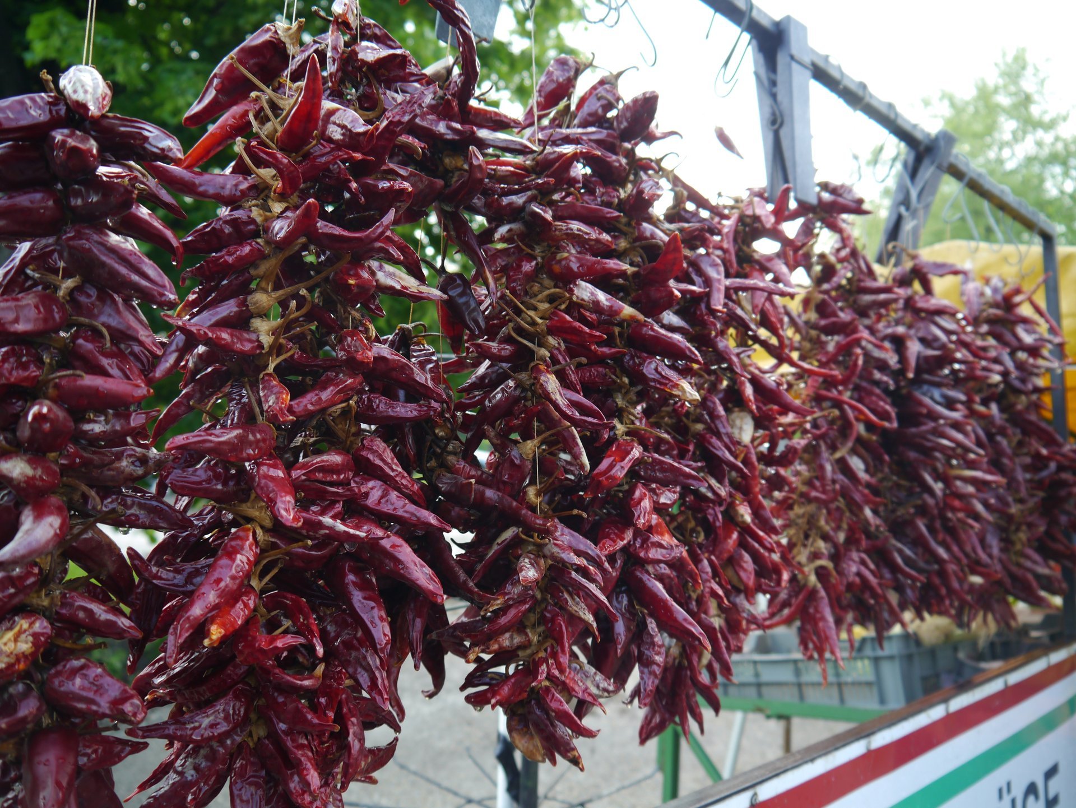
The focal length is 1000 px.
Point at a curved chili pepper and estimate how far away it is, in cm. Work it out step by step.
Location: (215, 586)
Endpoints: (167, 659), (253, 529)
Size in the image = √((253 − 167)² + (659 − 529)²) = 156 px
Actual size ≈ 11.2 cm
Depth = focal length × actual size ÷ size in the image = 1000 × 11.2 ÷ 156 = 71.8 cm
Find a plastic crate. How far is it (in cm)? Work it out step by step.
Location: (857, 677)
Endpoints: (721, 683), (973, 668)
Size in the image = √((973 − 721)² + (683 − 668)²) = 252 px
Actual size ≈ 45.5 cm
Depth = focal length × actual size ÷ size in the image = 1000 × 45.5 ÷ 252 = 180.6 cm
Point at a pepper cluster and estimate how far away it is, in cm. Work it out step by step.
Location: (611, 428)
Endpoints: (579, 762), (611, 79)
Size in the image = √((611 − 579)² + (762 − 79)²) = 684 px
Actual size ≈ 62.4 cm
Depth = focal length × actual size ÷ size in the image = 1000 × 62.4 ÷ 684 = 91.2 cm
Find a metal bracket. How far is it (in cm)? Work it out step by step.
Location: (785, 110)
Endpoints: (781, 19), (798, 200)
Size in the image = √((798 − 781)² + (200 − 19)²) = 182 px
Actual size ≈ 23.0 cm
Depth = focal length × actual size ÷ size in the image = 1000 × 23.0 ÷ 182 = 126.4 cm
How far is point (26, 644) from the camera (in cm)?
69.4
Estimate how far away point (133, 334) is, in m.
0.753
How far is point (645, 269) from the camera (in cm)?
93.2
